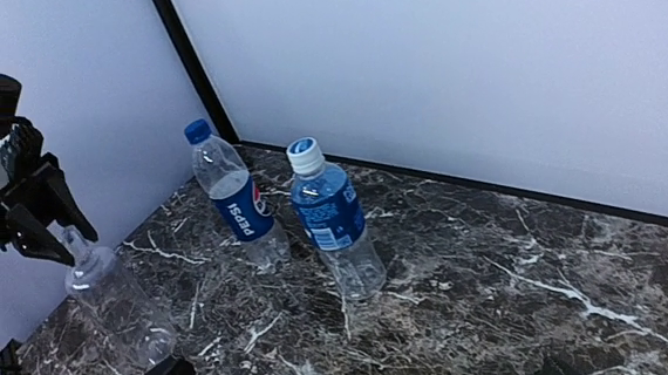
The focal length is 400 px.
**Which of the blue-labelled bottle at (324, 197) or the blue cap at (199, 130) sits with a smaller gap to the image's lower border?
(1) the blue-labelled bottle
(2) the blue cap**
1

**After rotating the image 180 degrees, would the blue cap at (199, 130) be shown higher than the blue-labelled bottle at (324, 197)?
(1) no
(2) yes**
1

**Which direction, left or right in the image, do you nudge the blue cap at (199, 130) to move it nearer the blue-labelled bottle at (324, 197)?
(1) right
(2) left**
1

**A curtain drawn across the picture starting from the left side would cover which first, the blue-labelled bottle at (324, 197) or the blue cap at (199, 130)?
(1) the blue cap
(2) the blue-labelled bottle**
1

